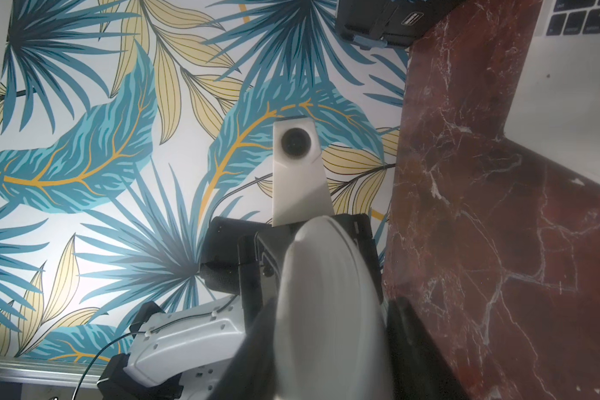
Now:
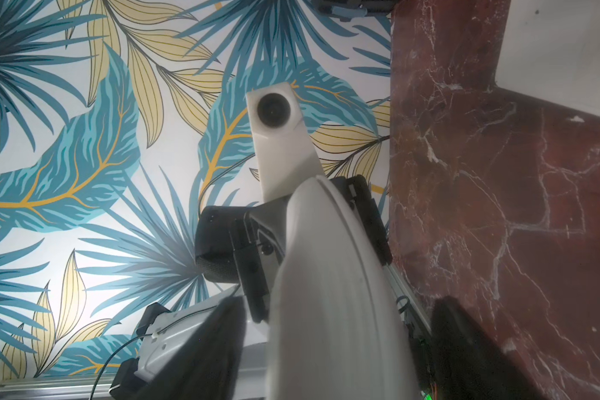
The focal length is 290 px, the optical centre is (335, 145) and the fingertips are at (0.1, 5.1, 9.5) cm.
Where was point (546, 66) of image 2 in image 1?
[553, 127]
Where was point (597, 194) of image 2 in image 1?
[591, 256]
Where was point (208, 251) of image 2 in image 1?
[213, 260]
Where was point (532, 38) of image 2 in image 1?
[542, 98]
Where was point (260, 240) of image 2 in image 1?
[262, 262]
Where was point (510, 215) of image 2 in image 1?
[507, 263]
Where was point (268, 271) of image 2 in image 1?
[266, 291]
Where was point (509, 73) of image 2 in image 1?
[518, 128]
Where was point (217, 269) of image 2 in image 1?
[220, 279]
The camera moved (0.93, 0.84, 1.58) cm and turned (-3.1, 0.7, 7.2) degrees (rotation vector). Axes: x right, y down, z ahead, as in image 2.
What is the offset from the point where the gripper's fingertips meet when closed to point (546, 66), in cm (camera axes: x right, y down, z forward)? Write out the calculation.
In image 1: (553, 127)
Lens distortion: small, but non-square pixels can throw off triangulation
Estimated depth ≈ 23.1 cm
Right of the camera ≈ 16.9 cm
Down from the camera ≈ -5.9 cm
From the fingertips = (right, down, depth) − fingertips = (16.9, -5.9, 23.1) − (0.1, 5.1, 9.5) = (16.8, -11.0, 13.6) cm
If I closed now, would that point be between the fingertips? no
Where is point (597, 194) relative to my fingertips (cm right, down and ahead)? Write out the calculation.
In image 1: (591, 256)
Lens distortion: small, but non-square pixels can throw off triangulation
Estimated depth ≈ 19.8 cm
Right of the camera ≈ 18.0 cm
Down from the camera ≈ 3.1 cm
From the fingertips = (right, down, depth) − fingertips = (18.0, 3.1, 19.8) − (0.1, 5.1, 9.5) = (17.9, -2.0, 10.3) cm
If I closed now, would that point be between the fingertips? no
